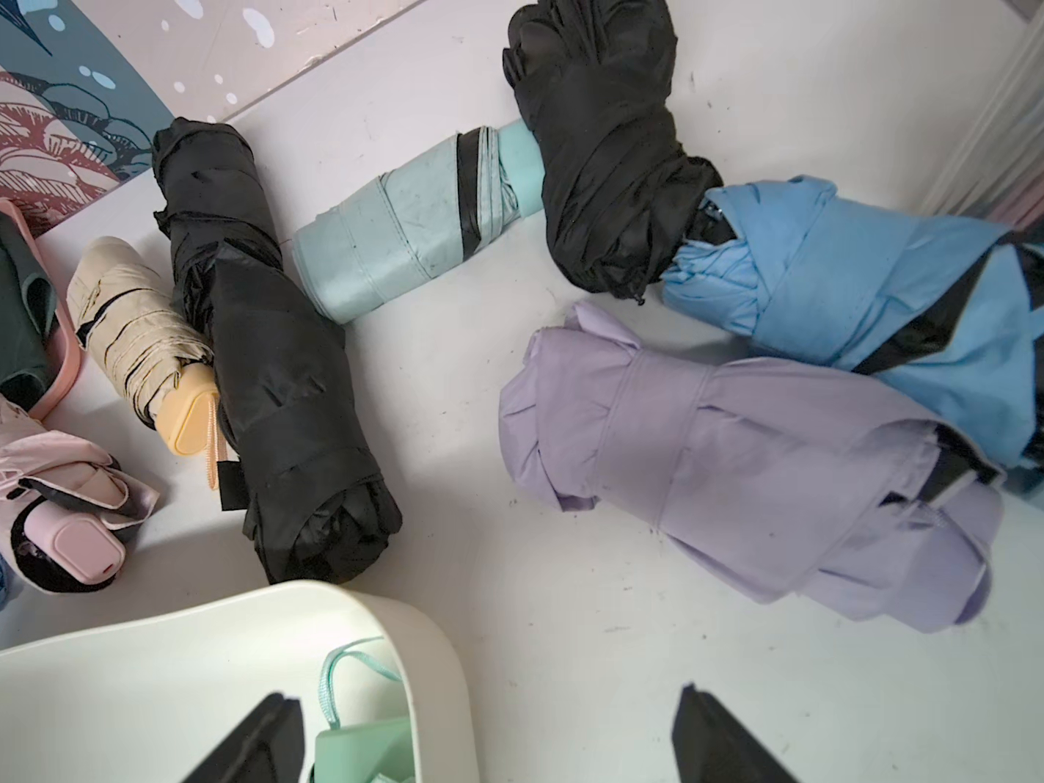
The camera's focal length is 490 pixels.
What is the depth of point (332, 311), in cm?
28.9
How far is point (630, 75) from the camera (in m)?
0.237
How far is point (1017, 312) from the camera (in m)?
0.156
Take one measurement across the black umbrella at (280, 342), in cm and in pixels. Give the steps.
True span ≈ 6.6 cm
Edge pixels: (215, 364), (336, 325)
Span in pixels = √((336 − 215)² + (364 − 325)²) = 127 px
